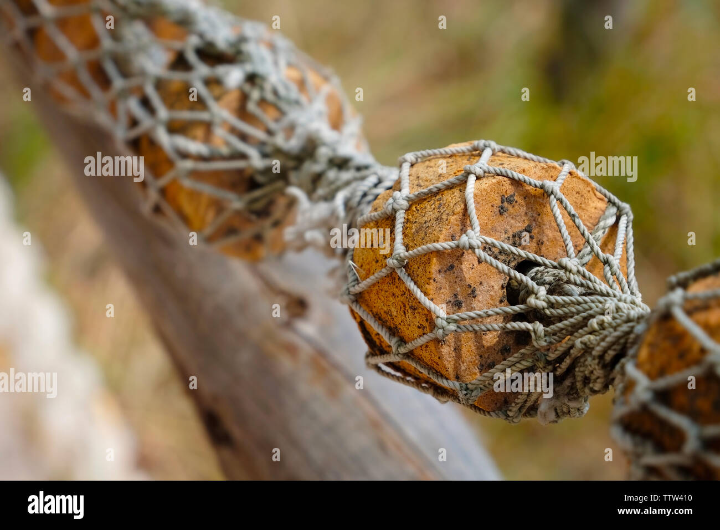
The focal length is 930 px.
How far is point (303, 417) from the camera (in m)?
0.385
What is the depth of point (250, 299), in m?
0.399
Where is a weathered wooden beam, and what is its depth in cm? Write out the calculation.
Pixel: (267, 349)
Opposite edges: (26, 82), (497, 475)
Size in pixels = √((497 - 26)² + (475 - 82)²) = 613 px
Physical size ≈ 26.0 cm
Depth = focal length · physical size / size in pixels = 930 · 26.0 / 613 = 39.4 cm
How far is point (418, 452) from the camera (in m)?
0.374
